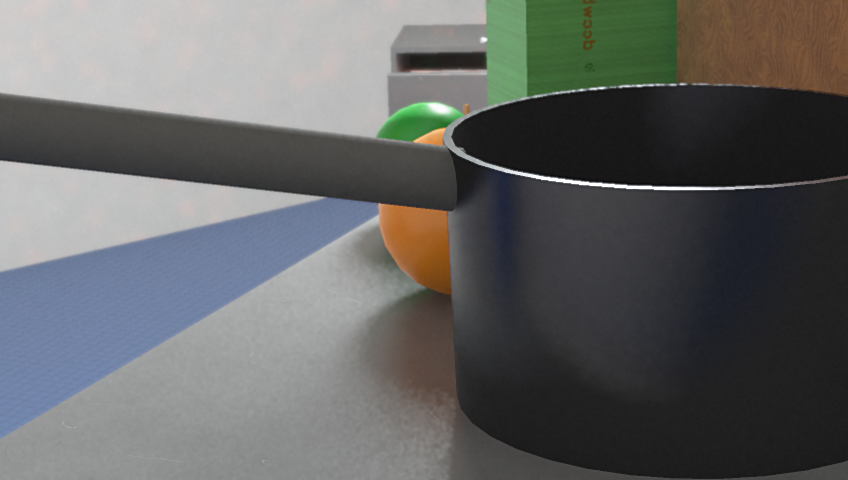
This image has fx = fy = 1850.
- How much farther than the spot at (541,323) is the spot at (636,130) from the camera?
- ~0.130 m
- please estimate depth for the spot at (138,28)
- ~4.017 m
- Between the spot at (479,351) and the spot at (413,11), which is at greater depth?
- the spot at (413,11)
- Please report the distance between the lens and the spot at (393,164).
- ~0.615 m
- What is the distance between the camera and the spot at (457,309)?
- ~0.640 m
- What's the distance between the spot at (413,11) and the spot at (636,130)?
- ~3.819 m
